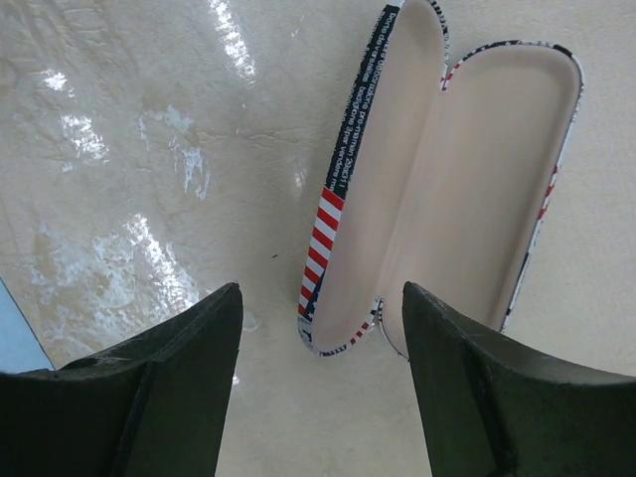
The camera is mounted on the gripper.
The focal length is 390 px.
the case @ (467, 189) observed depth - 0.213m
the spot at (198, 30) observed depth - 0.180m
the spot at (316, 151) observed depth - 0.198m
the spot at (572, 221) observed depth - 0.227m
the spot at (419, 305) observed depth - 0.123m
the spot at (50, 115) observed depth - 0.177m
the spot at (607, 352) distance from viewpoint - 0.248m
